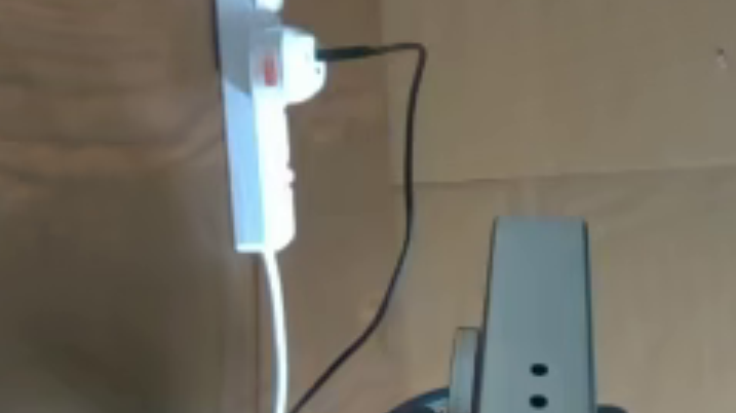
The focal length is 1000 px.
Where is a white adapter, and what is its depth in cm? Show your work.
Position in the image: (269, 57)
Endpoints: (225, 102), (314, 94)
Size in the image = sqrt((314 - 225)**2 + (102 - 94)**2) = 89 px
Real size ~ 5.9 cm
Depth = focal length * real size / size in the image = 1000 * 5.9 / 89 = 66.3 cm
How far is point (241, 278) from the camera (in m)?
0.688
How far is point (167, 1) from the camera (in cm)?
60.7
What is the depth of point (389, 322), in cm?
102.7
